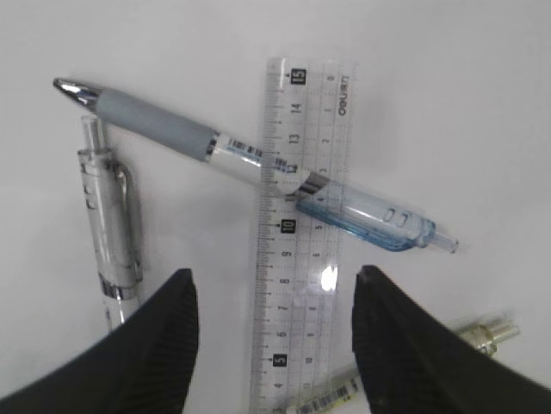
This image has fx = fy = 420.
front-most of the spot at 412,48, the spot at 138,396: the spot at 138,396
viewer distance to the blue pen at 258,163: 5.8 inches
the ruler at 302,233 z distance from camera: 6.1 inches
